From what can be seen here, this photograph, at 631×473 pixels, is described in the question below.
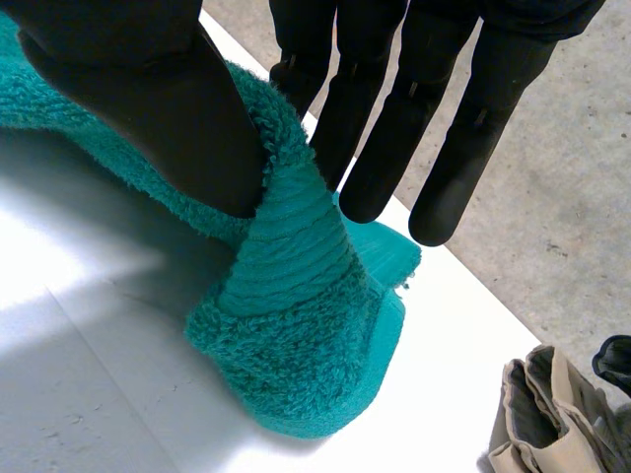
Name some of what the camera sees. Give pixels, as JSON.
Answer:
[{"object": "towel", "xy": [296, 335]}]

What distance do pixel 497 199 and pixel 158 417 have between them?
1.816 ft

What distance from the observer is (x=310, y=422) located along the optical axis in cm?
14.3

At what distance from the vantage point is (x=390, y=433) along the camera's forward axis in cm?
19.7

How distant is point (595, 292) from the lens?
1.737ft

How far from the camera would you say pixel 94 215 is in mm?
174

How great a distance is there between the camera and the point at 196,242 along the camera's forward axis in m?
0.20

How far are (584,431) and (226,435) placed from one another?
0.22 m

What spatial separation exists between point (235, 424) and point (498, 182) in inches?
20.98

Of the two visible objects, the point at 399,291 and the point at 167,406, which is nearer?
the point at 167,406

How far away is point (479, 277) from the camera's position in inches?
23.28

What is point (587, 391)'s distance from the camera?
11.52 inches

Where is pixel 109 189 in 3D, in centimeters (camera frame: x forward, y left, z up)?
(19.2, 10.1, 2.2)

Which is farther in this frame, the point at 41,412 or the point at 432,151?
the point at 432,151

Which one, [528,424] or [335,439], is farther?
[528,424]

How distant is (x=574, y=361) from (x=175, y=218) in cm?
59.7

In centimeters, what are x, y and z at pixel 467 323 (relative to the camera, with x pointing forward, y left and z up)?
(39.8, -16.0, -9.3)

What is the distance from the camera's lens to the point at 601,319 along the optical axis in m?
0.53
